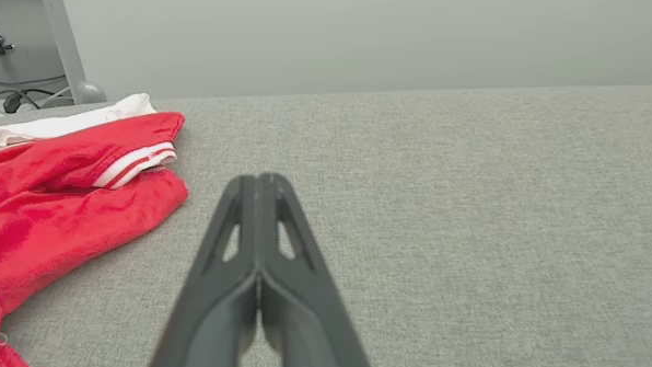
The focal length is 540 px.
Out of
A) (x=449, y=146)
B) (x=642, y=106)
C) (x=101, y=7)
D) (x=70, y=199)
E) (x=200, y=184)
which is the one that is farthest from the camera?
(x=101, y=7)

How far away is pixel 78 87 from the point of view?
0.667m

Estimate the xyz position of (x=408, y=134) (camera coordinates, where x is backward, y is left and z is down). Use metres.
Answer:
(-0.386, -0.056, -0.035)

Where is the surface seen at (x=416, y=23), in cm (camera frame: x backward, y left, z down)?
(-61.6, -10.0, -18.1)

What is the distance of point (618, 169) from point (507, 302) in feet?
0.457

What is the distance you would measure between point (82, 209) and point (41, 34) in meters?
1.248

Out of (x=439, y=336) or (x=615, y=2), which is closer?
(x=439, y=336)

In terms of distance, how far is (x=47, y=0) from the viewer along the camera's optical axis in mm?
596

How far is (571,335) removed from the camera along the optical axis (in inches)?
10.27

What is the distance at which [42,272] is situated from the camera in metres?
0.253

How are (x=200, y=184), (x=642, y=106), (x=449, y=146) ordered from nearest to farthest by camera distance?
(x=200, y=184), (x=449, y=146), (x=642, y=106)

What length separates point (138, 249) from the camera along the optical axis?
29.1 centimetres

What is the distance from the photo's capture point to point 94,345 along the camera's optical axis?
9.67 inches

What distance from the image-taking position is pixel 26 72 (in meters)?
1.134

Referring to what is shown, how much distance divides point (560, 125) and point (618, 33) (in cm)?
30.1

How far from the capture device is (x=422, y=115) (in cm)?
40.8

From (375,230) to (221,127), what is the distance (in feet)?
0.500

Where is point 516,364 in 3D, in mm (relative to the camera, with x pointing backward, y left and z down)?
(-250, -81, 78)

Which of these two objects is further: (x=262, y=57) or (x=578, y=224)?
(x=262, y=57)

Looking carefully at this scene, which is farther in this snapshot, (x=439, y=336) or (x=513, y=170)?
(x=513, y=170)

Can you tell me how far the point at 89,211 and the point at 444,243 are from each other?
0.198 metres

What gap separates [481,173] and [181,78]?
0.438m

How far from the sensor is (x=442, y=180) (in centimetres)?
34.3
